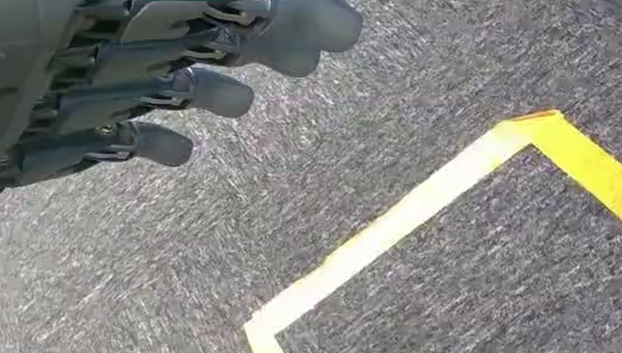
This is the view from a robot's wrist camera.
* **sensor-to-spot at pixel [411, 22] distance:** 0.544 m
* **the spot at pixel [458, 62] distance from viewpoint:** 0.517 m
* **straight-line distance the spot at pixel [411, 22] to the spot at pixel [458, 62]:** 0.067 m
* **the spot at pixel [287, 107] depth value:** 0.568 m
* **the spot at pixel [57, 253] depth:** 0.632 m
